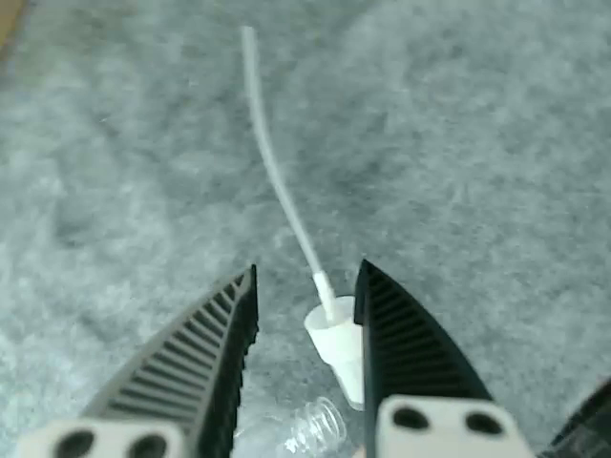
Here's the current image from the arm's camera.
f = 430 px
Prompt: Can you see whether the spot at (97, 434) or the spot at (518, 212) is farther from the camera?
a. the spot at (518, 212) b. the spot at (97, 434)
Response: a

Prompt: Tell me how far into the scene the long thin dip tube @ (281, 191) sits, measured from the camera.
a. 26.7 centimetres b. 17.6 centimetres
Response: b

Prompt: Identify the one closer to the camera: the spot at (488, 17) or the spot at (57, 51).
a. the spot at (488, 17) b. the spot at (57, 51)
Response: a

